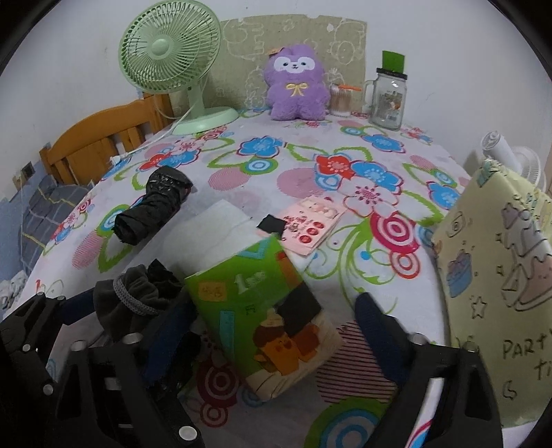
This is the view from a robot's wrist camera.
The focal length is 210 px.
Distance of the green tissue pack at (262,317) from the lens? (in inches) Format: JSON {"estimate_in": 3.5}
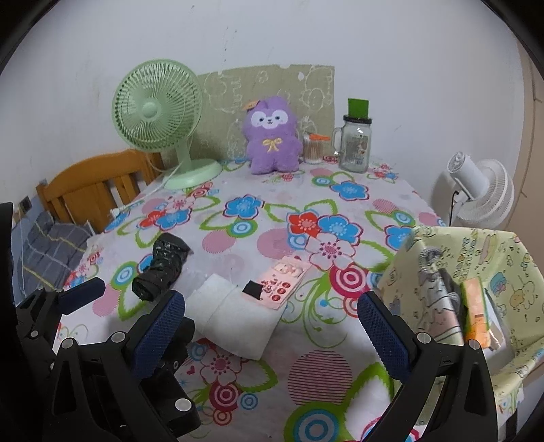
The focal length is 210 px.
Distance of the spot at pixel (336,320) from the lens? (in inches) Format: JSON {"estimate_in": 7.6}
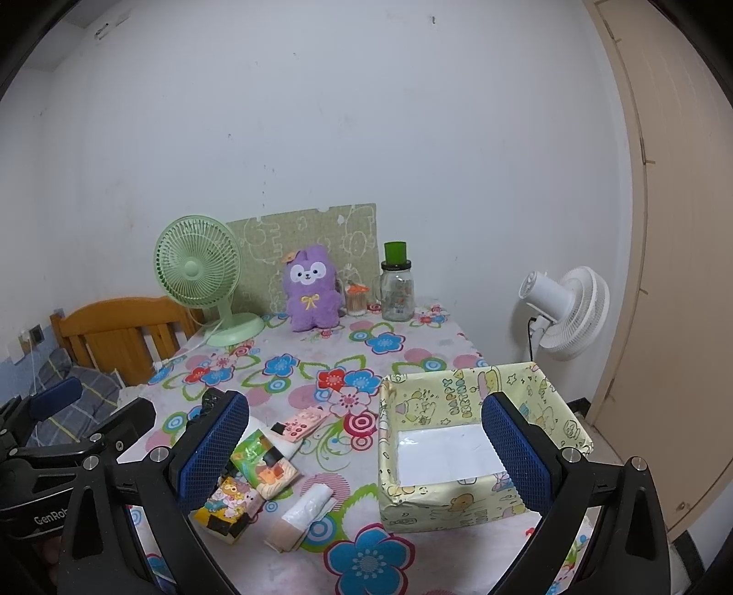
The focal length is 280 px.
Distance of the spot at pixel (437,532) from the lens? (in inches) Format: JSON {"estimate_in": 8.3}
